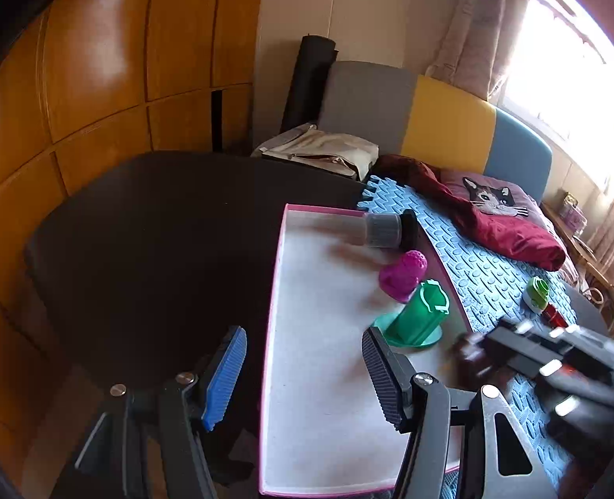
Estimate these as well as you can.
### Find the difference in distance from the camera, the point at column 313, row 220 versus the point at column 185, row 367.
132 mm.

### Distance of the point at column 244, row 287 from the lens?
250 mm.

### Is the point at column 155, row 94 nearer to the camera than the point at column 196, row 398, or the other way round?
The point at column 196, row 398.

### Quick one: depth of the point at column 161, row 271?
257 mm.

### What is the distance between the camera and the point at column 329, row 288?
242 mm.

